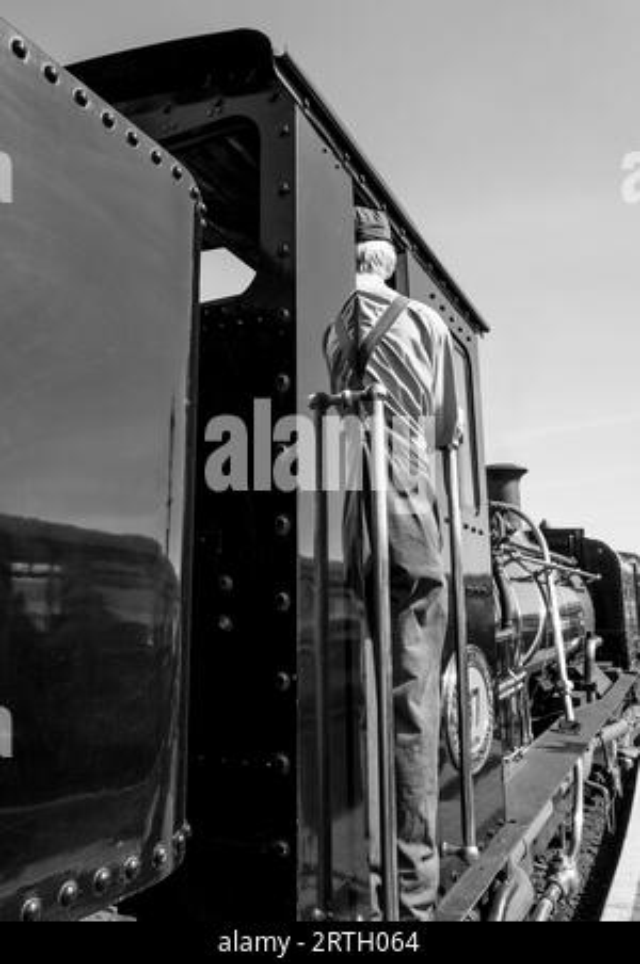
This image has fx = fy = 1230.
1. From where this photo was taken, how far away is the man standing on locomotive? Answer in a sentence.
It's about 295cm away.
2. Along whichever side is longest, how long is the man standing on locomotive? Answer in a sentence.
My estimate is 171cm.
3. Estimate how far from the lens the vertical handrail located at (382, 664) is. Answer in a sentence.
I'd say 256cm.
